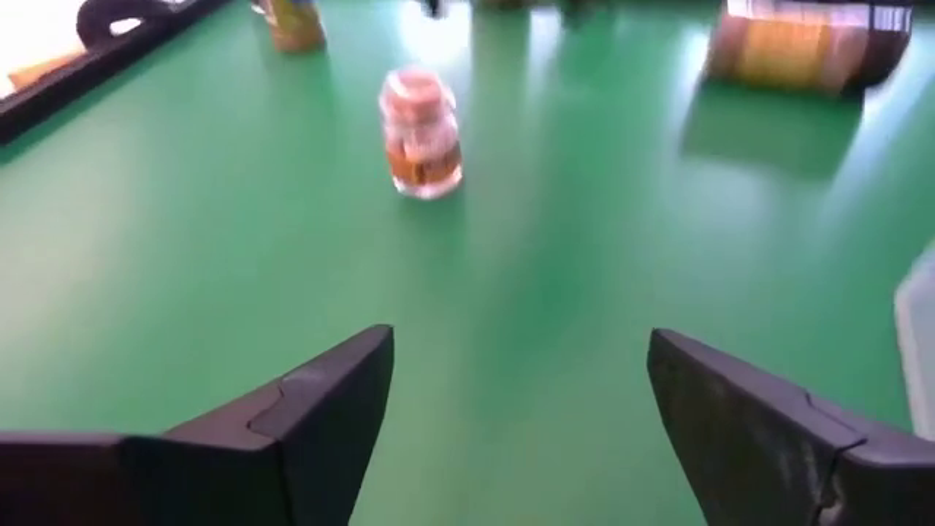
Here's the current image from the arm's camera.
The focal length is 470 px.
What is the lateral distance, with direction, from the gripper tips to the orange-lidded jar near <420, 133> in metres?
Best guess: 0.037 m left.
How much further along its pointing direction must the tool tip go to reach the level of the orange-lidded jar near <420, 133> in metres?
0.148 m along the approach axis.
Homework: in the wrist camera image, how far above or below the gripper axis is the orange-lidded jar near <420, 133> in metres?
0.038 m up in the tool frame.
